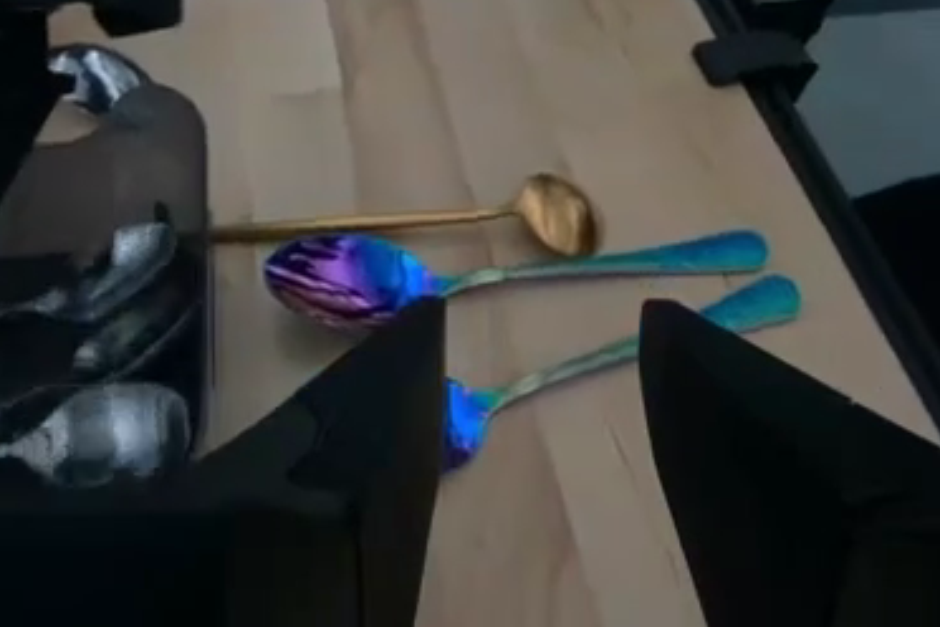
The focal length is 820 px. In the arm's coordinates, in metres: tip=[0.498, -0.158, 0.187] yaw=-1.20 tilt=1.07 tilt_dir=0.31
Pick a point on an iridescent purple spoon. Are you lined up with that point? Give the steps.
Iridescent purple spoon: pixel (344, 279)
Where the gripper would land if lowered straight down: below the picture
Offset right in the picture ≈ -0.045 m
Offset up in the picture ≈ 0.111 m
Picture right, in the arm's axes = (cos(yaw), sin(yaw)) = (cos(-1.20), sin(-1.20)) = (0.362, -0.932)
Picture up, in the arm's axes = (-sin(yaw), cos(yaw)) = (0.932, 0.362)
Move = offset right · picture right + offset up · picture up = -0.045 · (0.362, -0.932) + 0.111 · (0.932, 0.362) = (0.087, 0.082) m
Goal = tip + move = (0.498, -0.158) + (0.087, 0.082) = (0.585, -0.076) m
Length of the move = √(0.087² + 0.082²) = 0.120 m
Lined up (within 0.02 m)? 0.120 ≥ 0.02, so no
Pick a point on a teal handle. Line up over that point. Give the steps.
Teal handle: pixel (726, 254)
Where the gripper would land if lowered straight down: below the picture
Offset right in the picture ≈ 0.109 m
Offset up in the picture ≈ 0.150 m
Picture right, in the arm's axes = (cos(yaw), sin(yaw)) = (cos(-1.20), sin(-1.20)) = (0.362, -0.932)
Picture up, in the arm's axes = (-sin(yaw), cos(yaw)) = (0.932, 0.362)
Move = offset right · picture right + offset up · picture up = 0.109 · (0.362, -0.932) + 0.150 · (0.932, 0.362) = (0.179, -0.047) m
Goal = tip + move = (0.498, -0.158) + (0.179, -0.047) = (0.677, -0.205) m
Length of the move = √(0.179² + (-0.047)²) = 0.185 m
Lined up before moving (within 0.02 m)? 0.185 ≥ 0.02, so no
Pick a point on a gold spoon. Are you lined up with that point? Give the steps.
Gold spoon: pixel (554, 206)
Where the gripper would land if lowered straight down: below the picture
Offset right in the picture ≈ 0.035 m
Offset up in the picture ≈ 0.161 m
Picture right, in the arm's axes = (cos(yaw), sin(yaw)) = (cos(-1.20), sin(-1.20)) = (0.362, -0.932)
Picture up, in the arm's axes = (-sin(yaw), cos(yaw)) = (0.932, 0.362)
Move = offset right · picture right + offset up · picture up = 0.035 · (0.362, -0.932) + 0.161 · (0.932, 0.362) = (0.163, 0.026) m
Goal = tip + move = (0.498, -0.158) + (0.163, 0.026) = (0.661, -0.132) m
Length of the move = √(0.163² + 0.026²) = 0.165 m
Lined up (within 0.02 m)? 0.165 ≥ 0.02, so no
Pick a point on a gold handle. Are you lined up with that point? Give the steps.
Gold handle: pixel (221, 233)
Where the gripper would land if lowered straight down: below the picture
Offset right in the picture ≈ -0.097 m
Offset up in the picture ≈ 0.144 m
Picture right, in the arm's axes = (cos(yaw), sin(yaw)) = (cos(-1.20), sin(-1.20)) = (0.362, -0.932)
Picture up, in the arm's axes = (-sin(yaw), cos(yaw)) = (0.932, 0.362)
Move = offset right · picture right + offset up · picture up = -0.097 · (0.362, -0.932) + 0.144 · (0.932, 0.362) = (0.099, 0.143) m
Goal = tip + move = (0.498, -0.158) + (0.099, 0.143) = (0.597, -0.015) m
Length of the move = √(0.099² + 0.143²) = 0.174 m
Lined up (within 0.02 m)? 0.174 ≥ 0.02, so no
